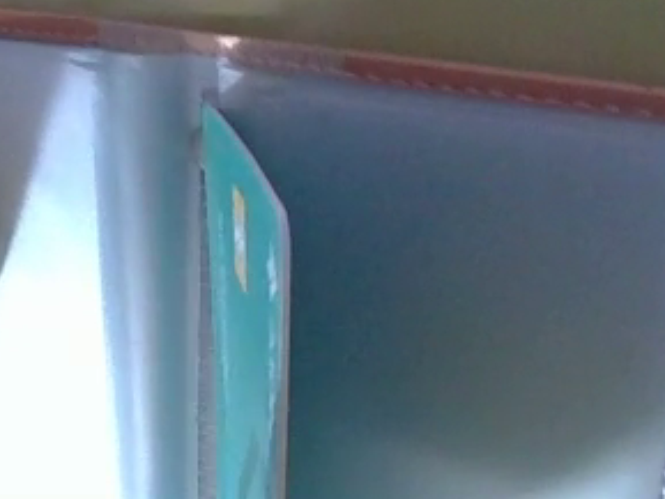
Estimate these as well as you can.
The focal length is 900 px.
1. Between the surface at (x=523, y=123) and the surface at (x=652, y=417), how far is it? In cm, please.
3.5
2. What's the distance from my viewpoint to the surface at (x=387, y=474)? In cm, please.
12.2
3. Say the depth of the surface at (x=178, y=435). In cm, please.
14.0
4. Depth estimate for the surface at (x=523, y=123), please. In cm, please.
10.0
5. distance from camera to the surface at (x=233, y=21)? In cm, please.
11.9
6. camera to the surface at (x=208, y=440) distance pls
In cm, please.
13.9
